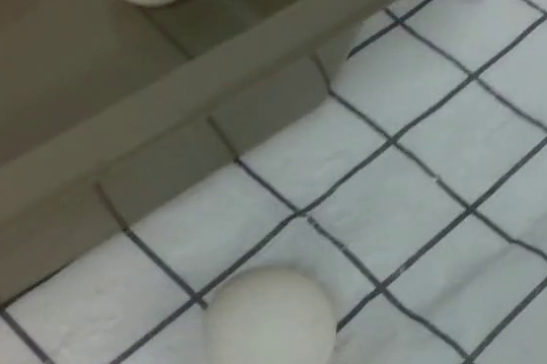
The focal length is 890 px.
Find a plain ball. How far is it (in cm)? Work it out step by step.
Pixel: (272, 312)
Edges: (204, 332), (335, 332)
Size in the image = 335 - 204 = 131 px
Physical size ~ 4.1 cm
Distance = focal length * physical size / size in the image = 890 * 4.1 / 131 = 27.9 cm
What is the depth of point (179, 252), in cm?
30.3
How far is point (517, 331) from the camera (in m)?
0.30
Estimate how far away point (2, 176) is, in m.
0.21
